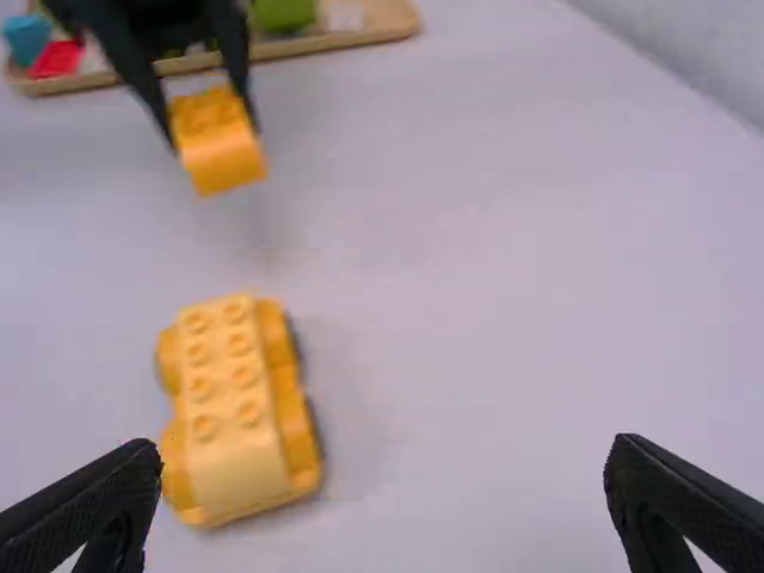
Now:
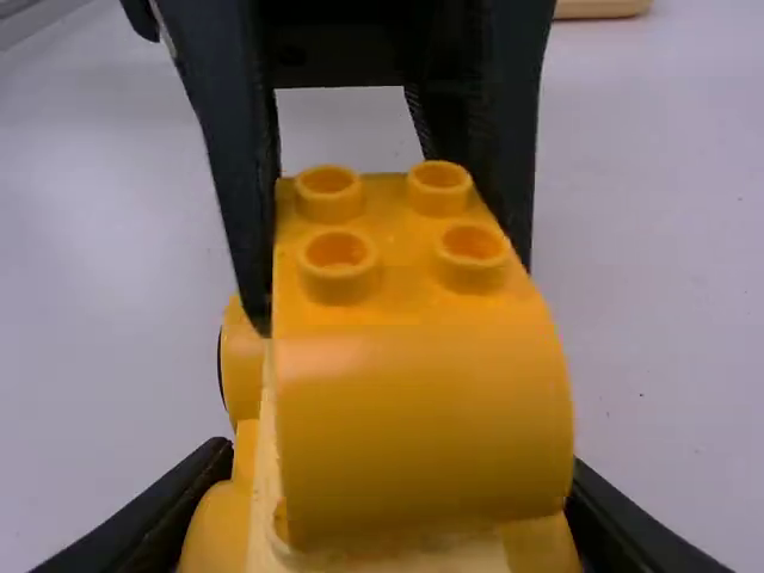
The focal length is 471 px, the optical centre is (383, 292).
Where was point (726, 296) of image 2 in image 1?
[424, 279]
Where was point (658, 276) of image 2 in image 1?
[390, 272]
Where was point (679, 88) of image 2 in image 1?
[426, 117]
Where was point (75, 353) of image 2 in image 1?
[51, 391]
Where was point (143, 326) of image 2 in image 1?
[90, 365]
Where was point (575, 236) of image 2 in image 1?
[347, 253]
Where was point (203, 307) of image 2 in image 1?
[125, 345]
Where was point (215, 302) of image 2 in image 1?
[132, 340]
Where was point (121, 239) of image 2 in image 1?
[50, 309]
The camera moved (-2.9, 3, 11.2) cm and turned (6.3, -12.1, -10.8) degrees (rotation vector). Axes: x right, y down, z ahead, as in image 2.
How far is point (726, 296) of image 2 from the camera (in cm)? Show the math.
In image 1: (424, 279)
Lens distortion: small
Without the rotation = (424, 279) rotated by (-6.3, 12.1, 10.8) degrees = (524, 349)
Disparity in x = 524 - 726 = -202 px
Pixels from centre = 524 - 383 = 141 px
Depth = (focal length · move right - pixels from centre · move ahead) / disparity = (471 · (-2.9) - 141 · 11.2) / (-202) = (-1365.9 - 1579.2) / (-202) = -2945.1 / (-202) = 14.6 cm
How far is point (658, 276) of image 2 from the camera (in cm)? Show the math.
In image 1: (390, 272)
Lens distortion: small
Without the rotation = (390, 272) rotated by (-6.3, 12.1, 10.8) degrees = (490, 335)
Disparity in x = 490 - 658 = -168 px
Pixels from centre = 490 - 383 = 107 px
Depth = (focal length · move right - pixels from centre · move ahead) / disparity = (471 · (-2.9) - 107 · 11.2) / (-168) = (-1365.9 - 1198.4) / (-168) = -2564.3 / (-168) = 15.3 cm
